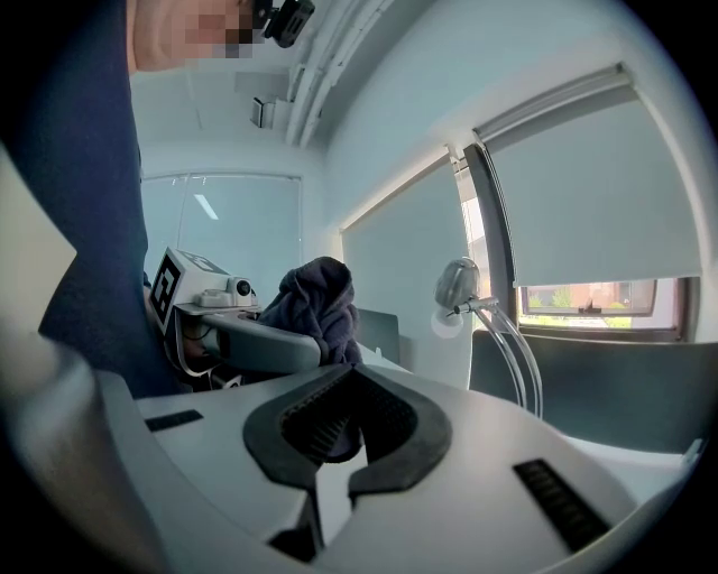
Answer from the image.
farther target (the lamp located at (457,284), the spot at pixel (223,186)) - the spot at pixel (223,186)
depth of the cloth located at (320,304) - 12.3 centimeters
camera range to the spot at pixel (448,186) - 65.3 centimeters
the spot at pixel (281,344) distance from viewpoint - 10.1 centimeters
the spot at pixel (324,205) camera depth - 172.5 centimeters
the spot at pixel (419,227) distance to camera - 83.1 centimeters
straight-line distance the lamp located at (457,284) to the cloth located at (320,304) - 15.8 centimeters
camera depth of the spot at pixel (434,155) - 67.4 centimeters
